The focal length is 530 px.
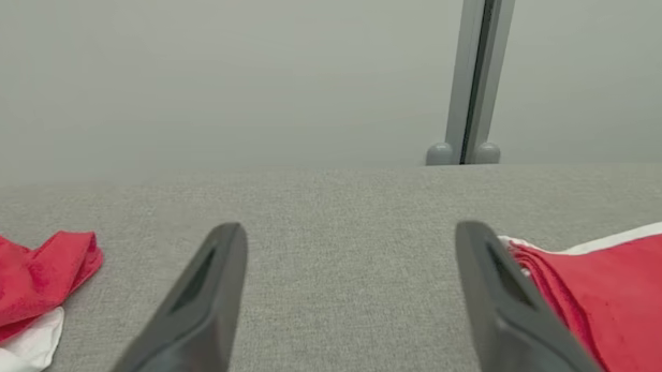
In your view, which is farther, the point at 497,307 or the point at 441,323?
the point at 441,323

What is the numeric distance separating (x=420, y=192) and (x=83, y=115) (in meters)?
0.537

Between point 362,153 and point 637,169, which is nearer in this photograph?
point 637,169

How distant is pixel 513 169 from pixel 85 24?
55.7 centimetres

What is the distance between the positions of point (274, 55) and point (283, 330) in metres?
0.511

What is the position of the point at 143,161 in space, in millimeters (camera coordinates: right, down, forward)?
(-272, -36, 785)

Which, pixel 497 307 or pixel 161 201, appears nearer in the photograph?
pixel 497 307

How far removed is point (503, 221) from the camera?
1.198 ft

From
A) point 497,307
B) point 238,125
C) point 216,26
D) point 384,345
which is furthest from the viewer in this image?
point 238,125

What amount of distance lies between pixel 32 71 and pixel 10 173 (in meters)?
0.165

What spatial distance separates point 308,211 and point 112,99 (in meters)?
0.467

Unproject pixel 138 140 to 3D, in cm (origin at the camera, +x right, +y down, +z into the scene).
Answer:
(-27.2, -6.4, 76.9)

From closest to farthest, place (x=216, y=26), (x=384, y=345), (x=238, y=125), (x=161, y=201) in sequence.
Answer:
(x=384, y=345) → (x=161, y=201) → (x=216, y=26) → (x=238, y=125)

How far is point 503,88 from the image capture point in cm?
75.9

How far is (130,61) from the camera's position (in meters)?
0.712

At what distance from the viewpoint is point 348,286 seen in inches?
11.96

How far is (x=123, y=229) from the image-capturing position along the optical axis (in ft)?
1.219

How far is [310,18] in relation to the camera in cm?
69.6

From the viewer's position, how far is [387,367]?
0.251 m

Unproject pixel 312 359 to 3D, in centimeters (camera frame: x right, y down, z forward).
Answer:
(-0.9, 8.6, 25.8)

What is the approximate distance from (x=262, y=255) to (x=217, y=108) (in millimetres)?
457

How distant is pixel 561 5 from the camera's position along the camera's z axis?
0.702 metres

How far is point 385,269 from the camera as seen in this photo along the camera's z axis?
31.8 cm
